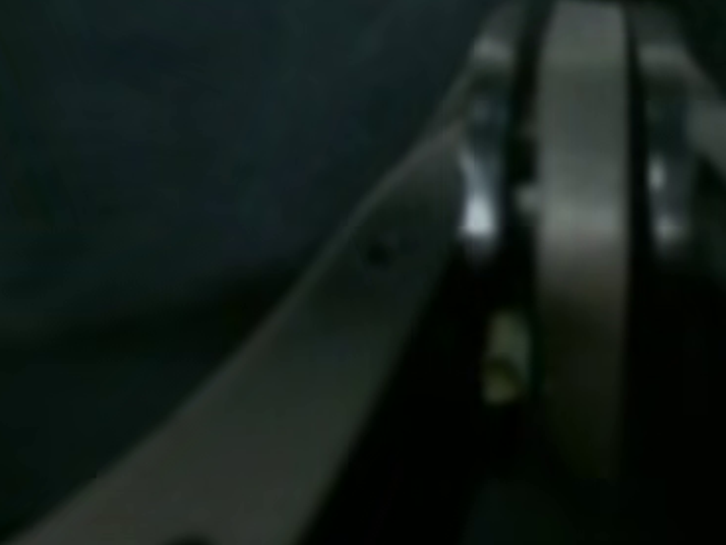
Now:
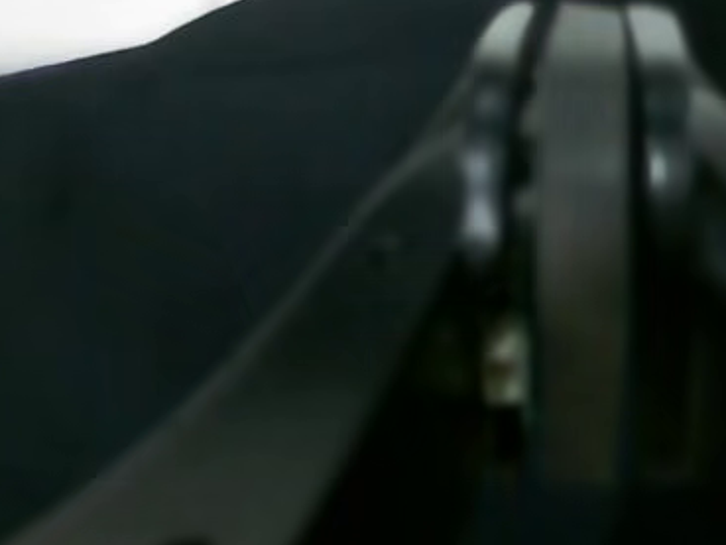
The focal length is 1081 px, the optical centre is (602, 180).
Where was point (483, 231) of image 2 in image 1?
on the gripper
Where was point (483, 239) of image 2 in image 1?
on the gripper
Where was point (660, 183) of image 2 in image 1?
on the gripper
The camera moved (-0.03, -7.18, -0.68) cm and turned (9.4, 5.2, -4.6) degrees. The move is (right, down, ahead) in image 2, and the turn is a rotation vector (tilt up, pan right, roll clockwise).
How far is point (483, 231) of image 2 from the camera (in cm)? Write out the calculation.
Same point in image 1: it moves with the camera, so can't triangulate
Depth ≈ 9.3 cm
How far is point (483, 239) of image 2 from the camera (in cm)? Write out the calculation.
Same point in image 1: it moves with the camera, so can't triangulate
Depth ≈ 9.3 cm
